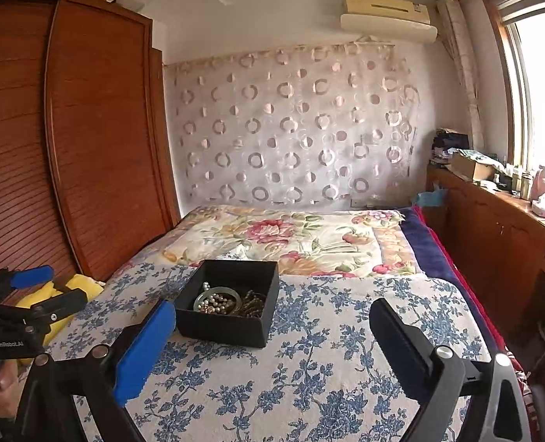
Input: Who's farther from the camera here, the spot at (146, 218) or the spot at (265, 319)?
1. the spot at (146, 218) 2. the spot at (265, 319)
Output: 1
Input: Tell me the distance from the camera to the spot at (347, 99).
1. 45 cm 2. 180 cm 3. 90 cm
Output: 2
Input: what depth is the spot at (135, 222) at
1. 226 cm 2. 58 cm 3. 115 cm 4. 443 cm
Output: 3
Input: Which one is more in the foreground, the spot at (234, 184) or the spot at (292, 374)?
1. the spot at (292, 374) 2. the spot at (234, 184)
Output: 1
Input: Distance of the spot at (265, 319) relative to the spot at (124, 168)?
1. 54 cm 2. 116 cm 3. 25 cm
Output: 2
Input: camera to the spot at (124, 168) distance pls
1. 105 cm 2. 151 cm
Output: 1
